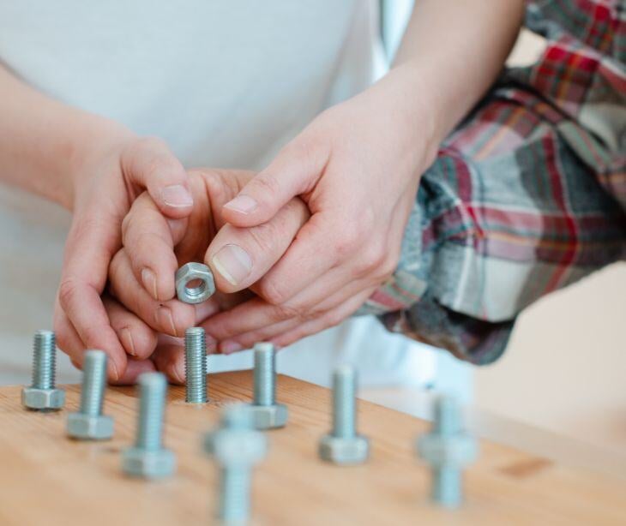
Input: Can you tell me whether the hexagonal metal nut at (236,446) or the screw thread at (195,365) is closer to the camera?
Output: The hexagonal metal nut
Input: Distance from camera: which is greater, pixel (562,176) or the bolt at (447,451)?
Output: Pixel (562,176)
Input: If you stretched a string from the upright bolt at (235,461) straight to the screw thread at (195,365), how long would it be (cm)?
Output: ~16.7cm
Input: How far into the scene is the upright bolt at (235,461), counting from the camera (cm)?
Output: ~41.2cm
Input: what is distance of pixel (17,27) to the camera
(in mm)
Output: ~840mm
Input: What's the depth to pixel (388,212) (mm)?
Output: ~707mm
